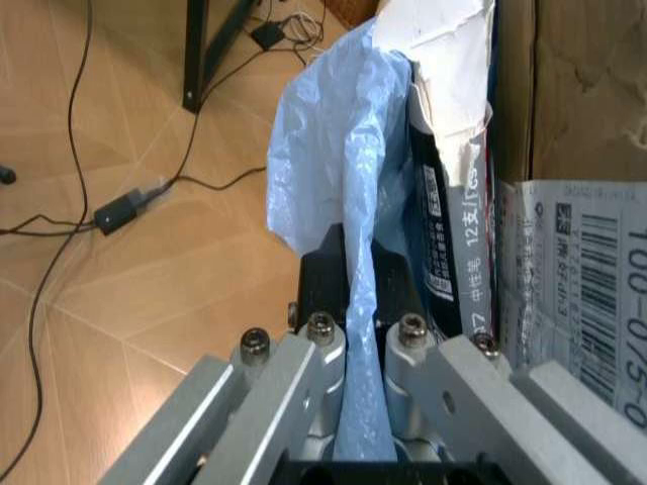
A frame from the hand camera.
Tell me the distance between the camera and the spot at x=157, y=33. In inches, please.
Around 49.5 inches

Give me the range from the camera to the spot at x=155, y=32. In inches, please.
Around 49.5 inches

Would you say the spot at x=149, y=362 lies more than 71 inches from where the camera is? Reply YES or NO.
NO

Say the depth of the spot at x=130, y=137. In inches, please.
Around 40.5 inches

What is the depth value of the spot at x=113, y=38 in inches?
Around 45.9 inches

